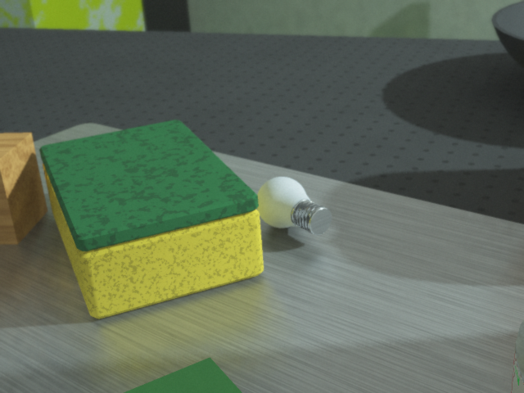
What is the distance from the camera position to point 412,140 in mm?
406

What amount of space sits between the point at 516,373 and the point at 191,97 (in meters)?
0.365

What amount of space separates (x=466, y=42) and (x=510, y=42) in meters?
0.171

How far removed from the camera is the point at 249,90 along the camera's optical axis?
0.514 m

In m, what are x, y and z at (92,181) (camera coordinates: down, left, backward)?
(-0.006, 0.066, -0.290)

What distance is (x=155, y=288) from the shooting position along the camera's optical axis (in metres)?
0.264

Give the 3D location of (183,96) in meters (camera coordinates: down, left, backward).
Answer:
(-0.069, 0.054, -0.513)

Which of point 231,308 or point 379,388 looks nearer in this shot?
point 379,388

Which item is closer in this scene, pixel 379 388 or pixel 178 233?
pixel 379 388

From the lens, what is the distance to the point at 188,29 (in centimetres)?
460.2

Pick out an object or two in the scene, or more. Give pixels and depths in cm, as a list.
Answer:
- bulb (291, 206): 30.0 cm

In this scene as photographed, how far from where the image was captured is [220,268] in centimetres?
27.1

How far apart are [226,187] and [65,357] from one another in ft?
0.270

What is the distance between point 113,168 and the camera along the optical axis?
0.301 metres

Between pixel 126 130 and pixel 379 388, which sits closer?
pixel 379 388

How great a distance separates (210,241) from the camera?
0.872 ft

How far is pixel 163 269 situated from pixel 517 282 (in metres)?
0.126

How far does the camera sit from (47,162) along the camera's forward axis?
0.312m
